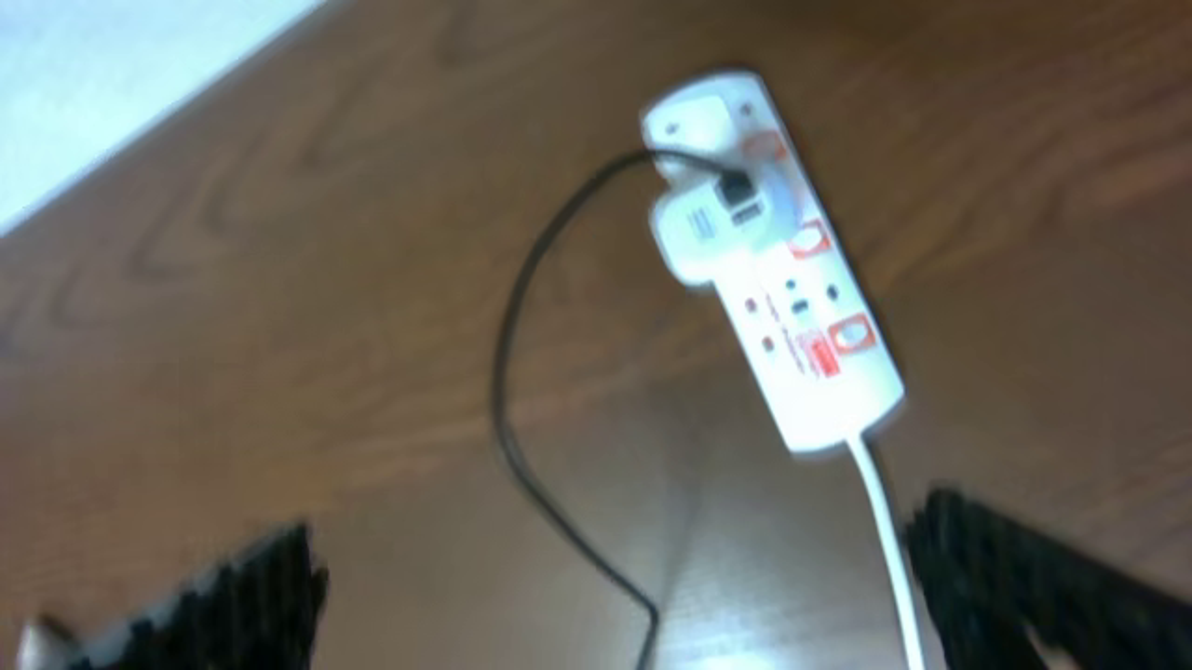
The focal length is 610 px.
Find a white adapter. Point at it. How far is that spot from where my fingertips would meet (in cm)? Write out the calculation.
Where the fingertips would meet: pixel (588, 553), depth ≈ 9.5 cm
White adapter: pixel (751, 244), depth ≈ 29.0 cm
Ahead = object depth - fingertip depth = 29.0 - 9.5 = 19.5 cm
Right of the fingertips ≈ 7.7 cm
Down from the fingertips ≈ -7.7 cm
Straight-line distance = √(ahead² + right² + down²) = √(19.5² + 7.7² + (-7.7)²) = 22.3 cm
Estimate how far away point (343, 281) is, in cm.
43.8
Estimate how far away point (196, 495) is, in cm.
48.3
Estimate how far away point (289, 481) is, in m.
0.452
